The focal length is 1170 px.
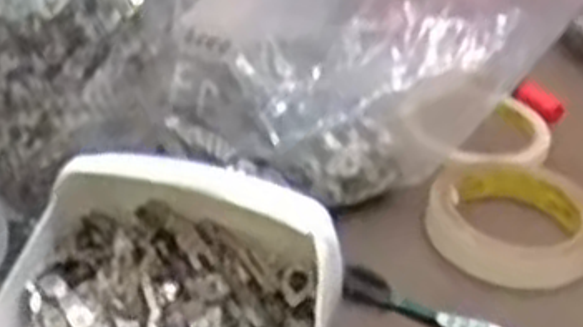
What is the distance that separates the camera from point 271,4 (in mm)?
712

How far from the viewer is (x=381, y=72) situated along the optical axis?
0.68 m

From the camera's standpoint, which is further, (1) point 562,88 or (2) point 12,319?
(1) point 562,88

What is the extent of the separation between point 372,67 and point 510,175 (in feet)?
0.38

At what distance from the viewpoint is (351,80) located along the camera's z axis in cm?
68.5

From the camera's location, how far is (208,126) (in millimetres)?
676

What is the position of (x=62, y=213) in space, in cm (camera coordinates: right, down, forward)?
(-11.9, 2.6, 60.2)

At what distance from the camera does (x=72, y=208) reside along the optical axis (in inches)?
23.86

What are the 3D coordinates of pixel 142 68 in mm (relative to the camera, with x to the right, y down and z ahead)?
(-75, -48, 586)

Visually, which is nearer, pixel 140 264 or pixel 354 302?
pixel 140 264

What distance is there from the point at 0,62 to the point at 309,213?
0.16m

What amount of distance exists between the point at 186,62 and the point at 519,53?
19.5cm

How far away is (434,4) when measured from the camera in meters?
0.68

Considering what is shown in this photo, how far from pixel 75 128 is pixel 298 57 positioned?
168 millimetres

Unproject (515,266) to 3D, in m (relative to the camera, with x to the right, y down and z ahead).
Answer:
(0.124, 0.057, 0.663)

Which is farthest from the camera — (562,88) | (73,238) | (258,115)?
(562,88)

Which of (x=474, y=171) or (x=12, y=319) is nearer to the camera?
(x=12, y=319)

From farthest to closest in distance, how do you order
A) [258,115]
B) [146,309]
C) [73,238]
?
[258,115] → [73,238] → [146,309]

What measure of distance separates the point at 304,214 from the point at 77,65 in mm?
130

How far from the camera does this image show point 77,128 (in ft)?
1.89

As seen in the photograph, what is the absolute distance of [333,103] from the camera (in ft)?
2.24

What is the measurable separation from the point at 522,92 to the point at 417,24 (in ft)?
0.57

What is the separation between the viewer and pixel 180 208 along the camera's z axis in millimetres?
594
